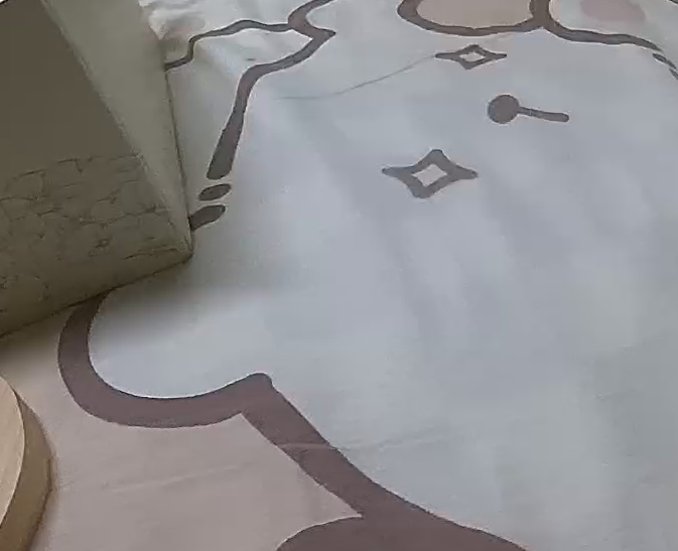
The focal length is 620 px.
real distance the point at (x=198, y=258) to the point at (x=603, y=83): 0.196 m
the point at (x=646, y=107) rearward offset from the point at (x=200, y=456): 0.083 m
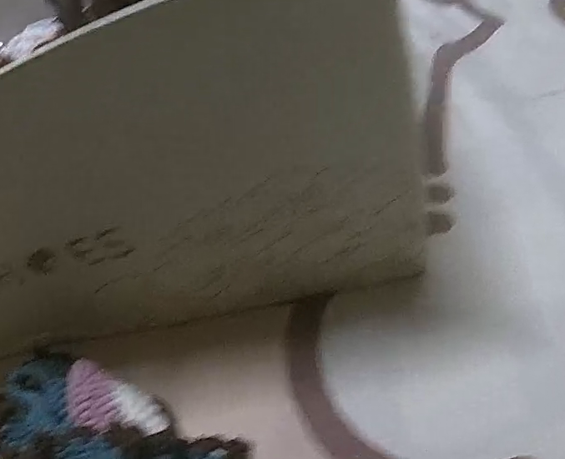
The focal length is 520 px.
real distance the point at (x=165, y=435) to the point at (x=296, y=156): 0.078 m
the point at (x=225, y=423) rearward offset from the point at (x=52, y=62): 0.051 m
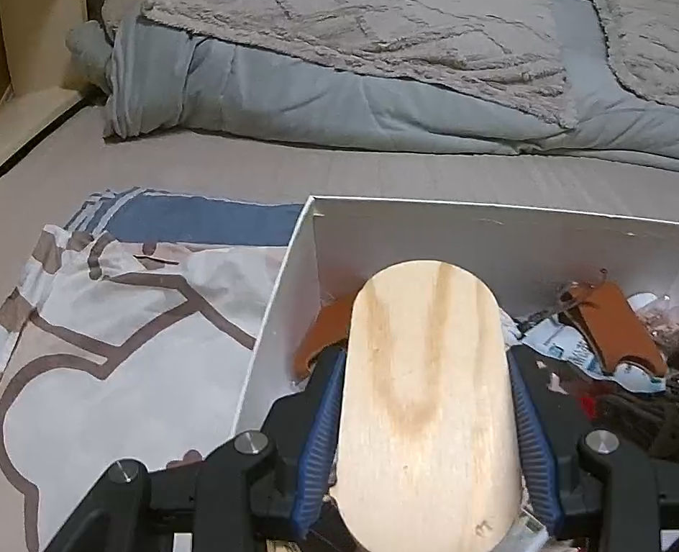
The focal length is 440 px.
real distance the point at (x=219, y=520) to the point at (x=204, y=384): 0.256 m
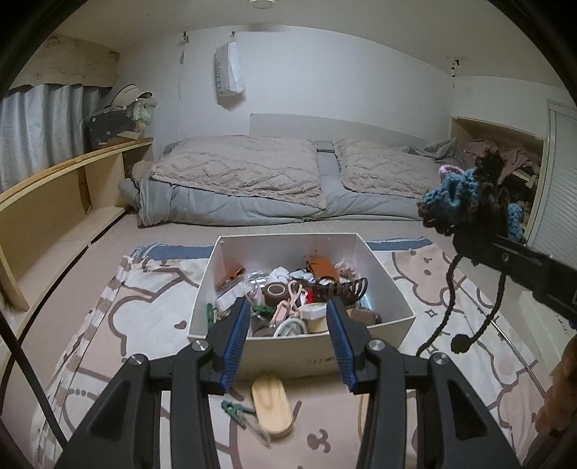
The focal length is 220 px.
real distance the point at (x=302, y=245) to the point at (x=344, y=143): 0.787 m
